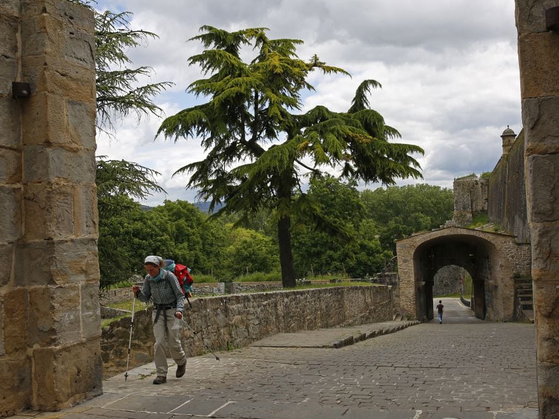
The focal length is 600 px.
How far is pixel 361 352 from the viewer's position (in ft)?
34.1

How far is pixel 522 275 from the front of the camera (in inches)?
1083

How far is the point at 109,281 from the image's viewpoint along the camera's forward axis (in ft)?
46.1

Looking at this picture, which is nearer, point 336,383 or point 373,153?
point 336,383

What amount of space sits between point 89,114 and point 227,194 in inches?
581

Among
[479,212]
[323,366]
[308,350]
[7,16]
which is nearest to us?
[7,16]

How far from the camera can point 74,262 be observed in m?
5.73

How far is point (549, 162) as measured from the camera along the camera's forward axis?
431 centimetres

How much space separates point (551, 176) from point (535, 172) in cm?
11

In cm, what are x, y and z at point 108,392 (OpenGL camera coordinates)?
(-174, -186, -613)

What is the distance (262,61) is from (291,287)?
776 cm

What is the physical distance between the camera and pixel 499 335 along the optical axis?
16.5m

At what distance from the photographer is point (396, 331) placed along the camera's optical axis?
19058 millimetres

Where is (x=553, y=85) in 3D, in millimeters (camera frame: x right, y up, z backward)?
(1978, 896, -4349)

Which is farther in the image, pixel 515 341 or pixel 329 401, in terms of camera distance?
pixel 515 341

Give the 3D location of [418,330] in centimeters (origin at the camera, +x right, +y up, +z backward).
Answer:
(457, -397, -1981)

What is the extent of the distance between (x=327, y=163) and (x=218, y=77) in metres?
5.50

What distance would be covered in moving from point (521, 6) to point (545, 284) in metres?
2.04

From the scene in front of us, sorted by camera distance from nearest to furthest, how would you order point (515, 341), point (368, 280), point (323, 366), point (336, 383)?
point (336, 383), point (323, 366), point (515, 341), point (368, 280)

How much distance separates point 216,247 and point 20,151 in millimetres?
43330

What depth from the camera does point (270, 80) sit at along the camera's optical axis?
20.6 meters

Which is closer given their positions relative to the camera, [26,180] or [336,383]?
[26,180]

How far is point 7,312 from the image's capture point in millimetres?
5409
